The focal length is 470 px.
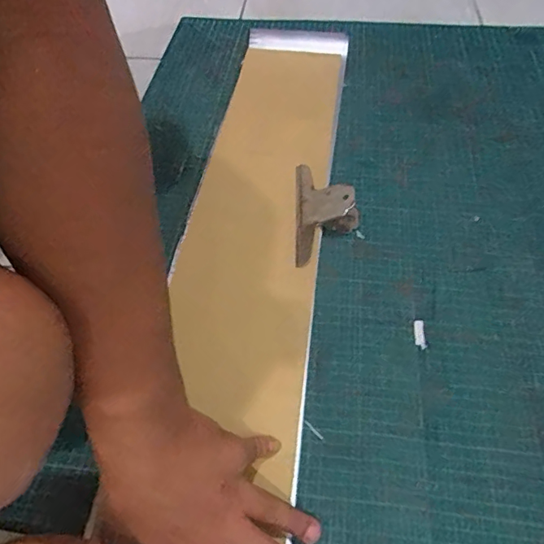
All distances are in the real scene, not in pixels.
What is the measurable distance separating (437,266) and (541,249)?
4.34 inches

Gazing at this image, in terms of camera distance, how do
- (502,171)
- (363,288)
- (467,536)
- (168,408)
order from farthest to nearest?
1. (502,171)
2. (363,288)
3. (467,536)
4. (168,408)

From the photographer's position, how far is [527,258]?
1.583ft

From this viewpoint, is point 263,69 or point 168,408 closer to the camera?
point 168,408

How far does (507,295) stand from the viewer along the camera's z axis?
1.511 ft

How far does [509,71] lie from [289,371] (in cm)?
50.2

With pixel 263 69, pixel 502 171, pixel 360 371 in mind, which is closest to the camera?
pixel 360 371

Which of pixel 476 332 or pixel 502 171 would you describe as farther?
pixel 502 171

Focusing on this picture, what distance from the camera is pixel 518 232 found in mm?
495

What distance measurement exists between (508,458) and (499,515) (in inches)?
1.69

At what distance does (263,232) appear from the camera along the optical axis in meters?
0.51

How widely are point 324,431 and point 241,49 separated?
0.56 meters

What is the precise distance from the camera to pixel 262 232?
20.07 inches

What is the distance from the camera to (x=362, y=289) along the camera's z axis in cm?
47.4

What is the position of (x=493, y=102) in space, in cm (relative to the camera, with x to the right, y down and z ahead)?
(29.2, -22.2, 60.6)

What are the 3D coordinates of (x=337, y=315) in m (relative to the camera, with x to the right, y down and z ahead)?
(0.064, 0.042, 0.457)

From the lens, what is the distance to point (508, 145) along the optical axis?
1.904 ft

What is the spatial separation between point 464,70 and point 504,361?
1.335 ft

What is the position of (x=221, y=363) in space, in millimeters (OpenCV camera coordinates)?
(-44, 80, 422)

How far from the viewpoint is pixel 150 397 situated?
10.41 inches

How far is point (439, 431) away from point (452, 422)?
0.01 metres

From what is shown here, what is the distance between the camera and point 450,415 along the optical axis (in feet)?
1.32
